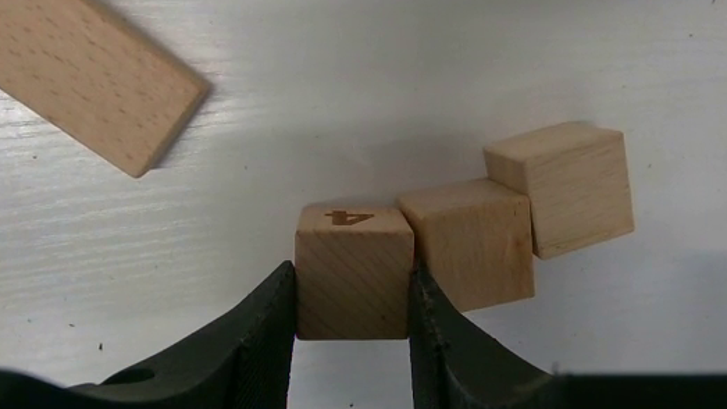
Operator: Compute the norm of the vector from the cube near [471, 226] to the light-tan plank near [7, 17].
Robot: Approximately 4.9 in
